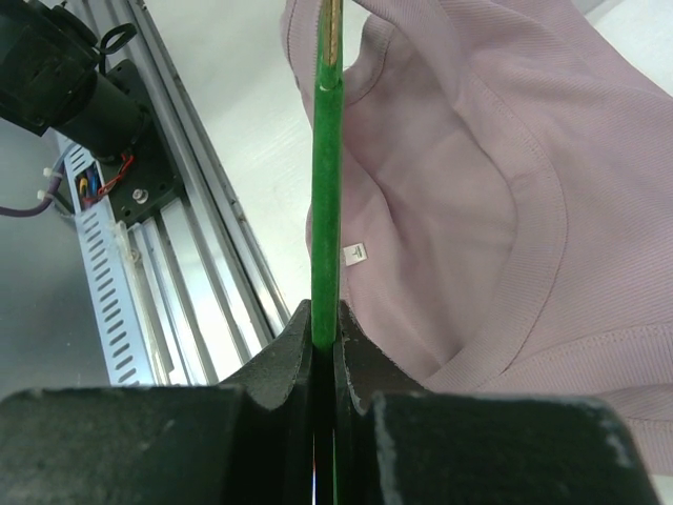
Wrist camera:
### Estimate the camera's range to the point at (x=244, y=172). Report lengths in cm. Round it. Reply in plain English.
The camera is separated from the point at (x=244, y=172) by 34 cm.

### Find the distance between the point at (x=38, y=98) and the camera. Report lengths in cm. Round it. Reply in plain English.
The point at (x=38, y=98) lies at roughly 30 cm from the camera.

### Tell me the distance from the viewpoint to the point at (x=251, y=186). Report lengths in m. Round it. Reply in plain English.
The point at (x=251, y=186) sits 0.33 m from the camera.

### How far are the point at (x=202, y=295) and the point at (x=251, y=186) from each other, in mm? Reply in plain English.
The point at (x=251, y=186) lies at a distance from the point at (x=202, y=295) of about 94 mm.

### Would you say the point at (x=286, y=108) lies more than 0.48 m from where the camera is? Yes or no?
No.

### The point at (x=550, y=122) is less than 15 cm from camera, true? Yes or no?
No.

